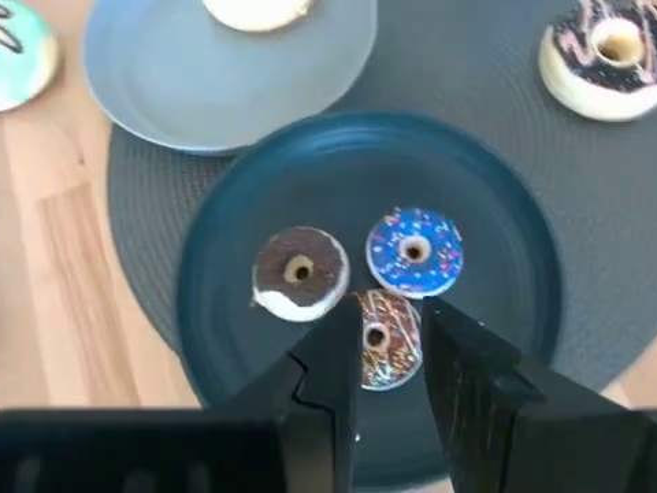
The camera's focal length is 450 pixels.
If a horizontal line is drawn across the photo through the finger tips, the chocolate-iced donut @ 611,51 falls above it.
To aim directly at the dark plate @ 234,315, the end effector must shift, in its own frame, down.
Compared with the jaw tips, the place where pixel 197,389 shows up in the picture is lower.
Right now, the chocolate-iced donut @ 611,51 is 24.5cm from the gripper tips.
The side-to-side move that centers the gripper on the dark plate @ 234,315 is 7.6cm to the left.
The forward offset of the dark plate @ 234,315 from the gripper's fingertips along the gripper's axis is 11.1cm.
